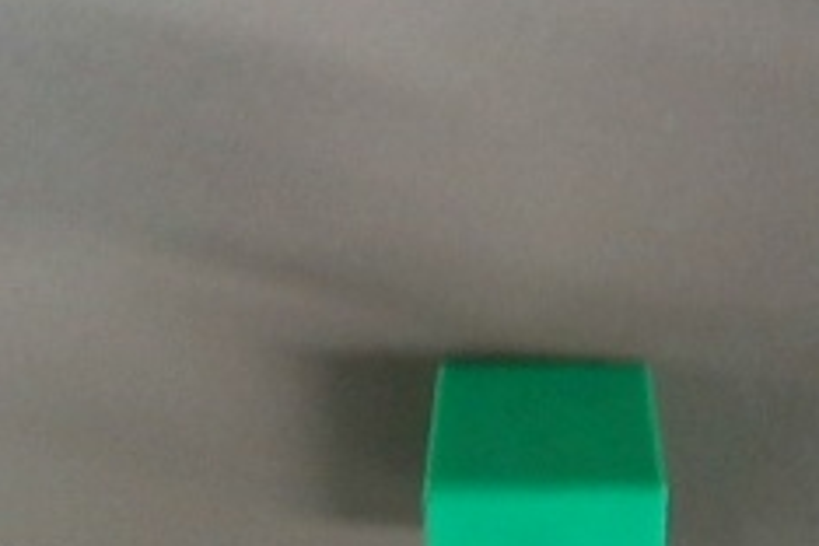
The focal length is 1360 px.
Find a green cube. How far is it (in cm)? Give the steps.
Location: (544, 484)
Endpoints: (428, 521), (666, 521)
Apparent size = 666 - 428 = 238 px
Actual size ≈ 3.2 cm
Depth = focal length × actual size / apparent size = 1360 × 3.2 / 238 = 18.3 cm
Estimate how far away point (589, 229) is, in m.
0.212
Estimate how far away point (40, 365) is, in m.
0.225
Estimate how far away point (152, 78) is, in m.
0.205
